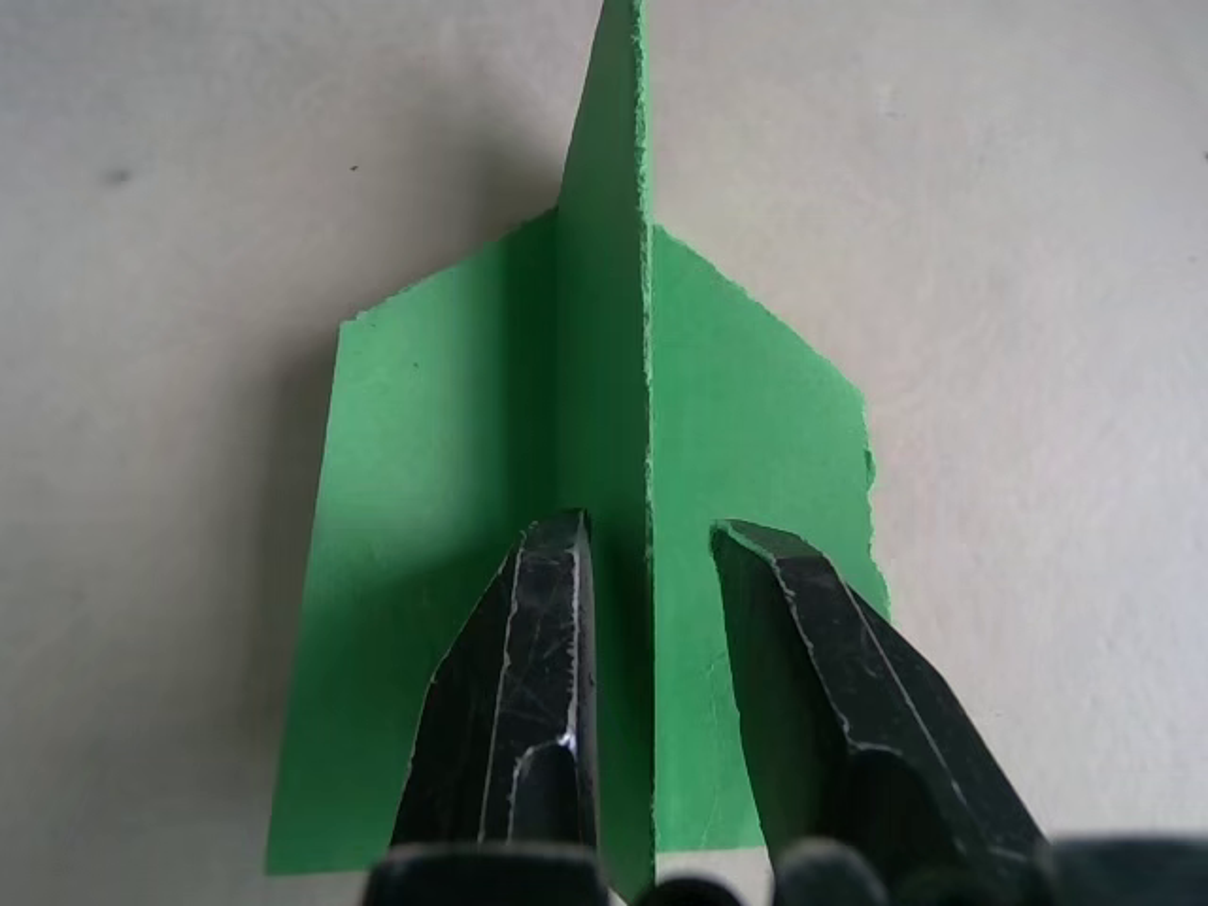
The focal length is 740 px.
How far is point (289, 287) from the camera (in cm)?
13.7
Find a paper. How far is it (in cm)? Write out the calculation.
Location: (689, 376)
Endpoints: (328, 418), (865, 494)
Span in pixels = √((865 - 328)² + (494 - 418)²) = 542 px
Real span ≈ 9.5 cm
Depth = focal length × real span / span in pixels = 740 × 9.5 / 542 = 13.0 cm
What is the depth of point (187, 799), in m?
0.112
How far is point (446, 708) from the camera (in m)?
0.062
